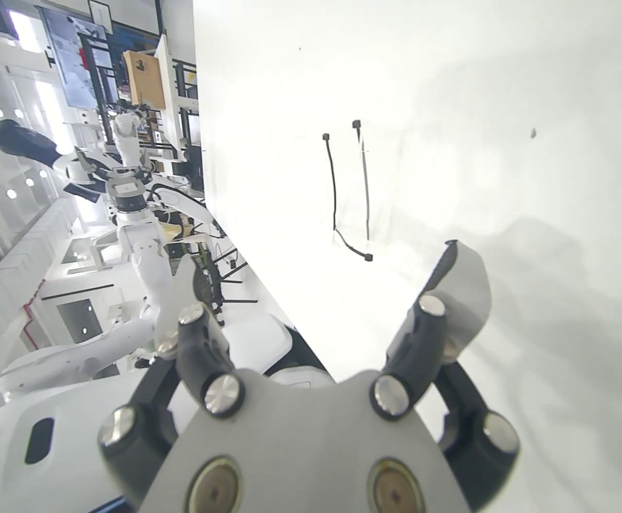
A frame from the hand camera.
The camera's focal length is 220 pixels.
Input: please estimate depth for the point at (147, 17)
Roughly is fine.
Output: In camera coordinates, the point at (147, 17) has a depth of 3537 mm.
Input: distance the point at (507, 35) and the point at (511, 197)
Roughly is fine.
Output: In the real scene, the point at (507, 35) and the point at (511, 197) are separated by 80 mm, point to point.
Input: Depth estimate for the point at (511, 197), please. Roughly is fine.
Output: The distance between the lens and the point at (511, 197) is 113 mm.
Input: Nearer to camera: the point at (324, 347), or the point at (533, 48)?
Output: Weighing the point at (324, 347) against the point at (533, 48) for camera distance, the nearer is the point at (533, 48).
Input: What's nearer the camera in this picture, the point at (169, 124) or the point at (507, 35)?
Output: Between the point at (169, 124) and the point at (507, 35), the one more in the foreground is the point at (507, 35).
